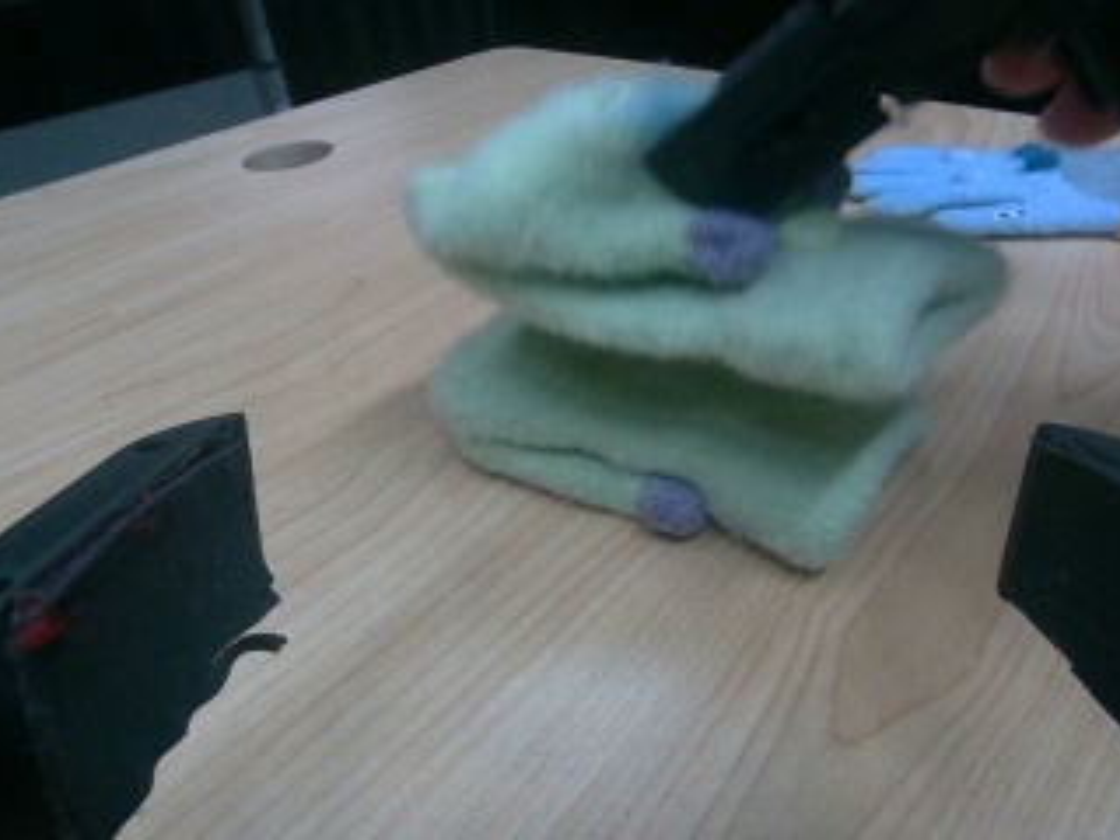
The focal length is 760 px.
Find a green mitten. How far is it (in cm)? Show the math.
Pixel: (677, 446)
Opposite edges: (433, 396), (875, 487)
Apparent span = sqrt((875 - 433)^2 + (487 - 396)^2) = 451 px
True span: about 10.5 cm
Depth = focal length * true span / apparent span = 760 * 10.5 / 451 = 17.7 cm
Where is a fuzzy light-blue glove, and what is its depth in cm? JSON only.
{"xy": [1030, 190], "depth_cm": 28.7}
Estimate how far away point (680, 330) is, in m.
0.143
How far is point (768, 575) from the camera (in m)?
0.163
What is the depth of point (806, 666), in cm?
14.5
